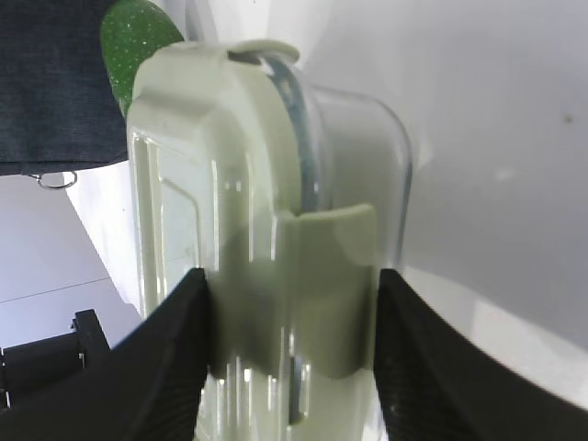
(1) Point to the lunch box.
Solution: (239, 175)
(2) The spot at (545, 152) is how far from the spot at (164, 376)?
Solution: 8.9 cm.
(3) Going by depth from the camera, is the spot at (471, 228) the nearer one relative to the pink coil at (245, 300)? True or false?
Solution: Pink coil not found.
